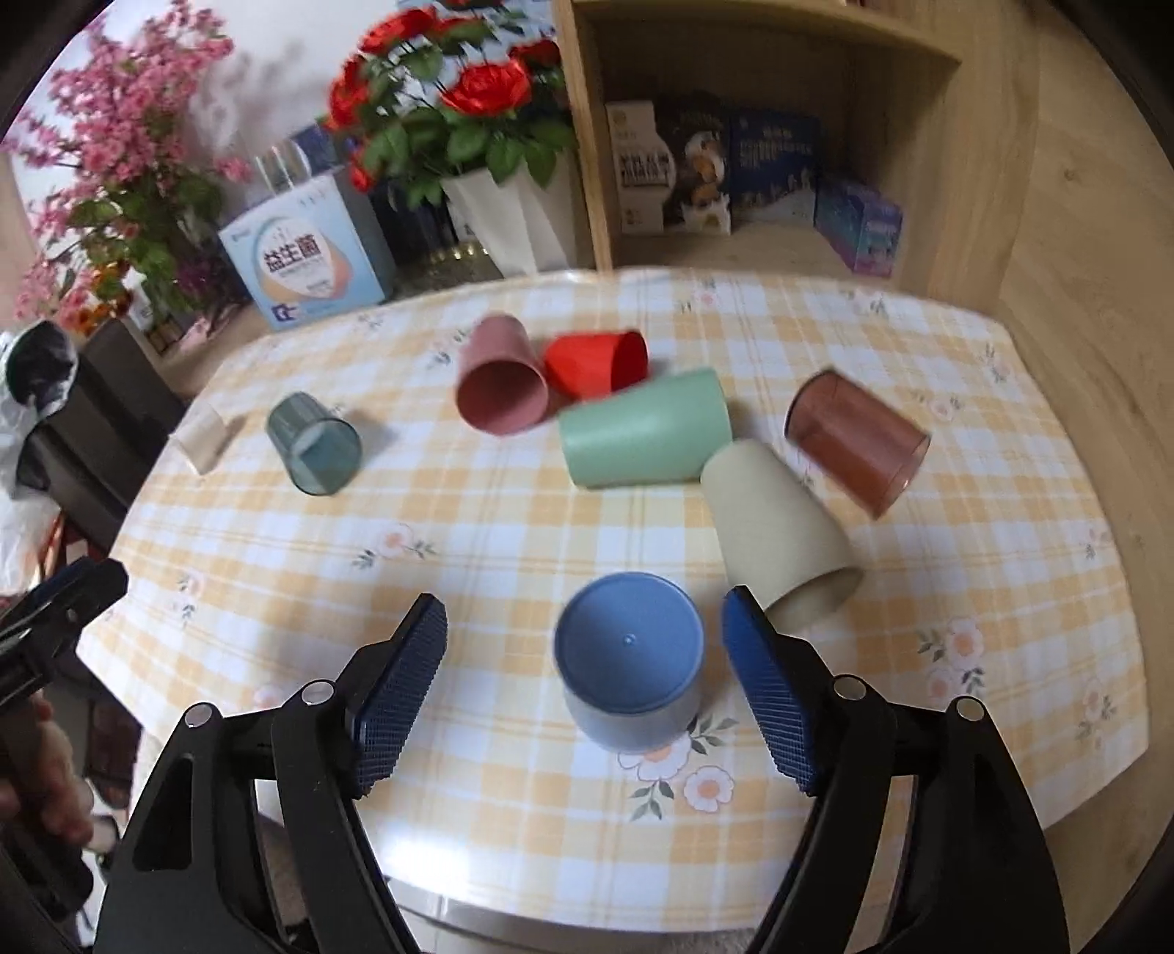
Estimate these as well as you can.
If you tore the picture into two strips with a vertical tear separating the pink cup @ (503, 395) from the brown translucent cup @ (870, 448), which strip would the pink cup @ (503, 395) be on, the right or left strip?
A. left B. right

A

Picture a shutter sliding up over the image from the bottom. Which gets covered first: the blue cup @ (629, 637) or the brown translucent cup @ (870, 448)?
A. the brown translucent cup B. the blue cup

B

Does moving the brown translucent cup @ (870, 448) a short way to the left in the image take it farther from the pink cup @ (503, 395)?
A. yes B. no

B

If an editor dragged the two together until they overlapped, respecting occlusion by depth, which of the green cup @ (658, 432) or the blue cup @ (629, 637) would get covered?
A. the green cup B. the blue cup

A

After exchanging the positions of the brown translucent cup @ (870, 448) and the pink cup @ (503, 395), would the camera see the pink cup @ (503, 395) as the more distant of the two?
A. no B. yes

A

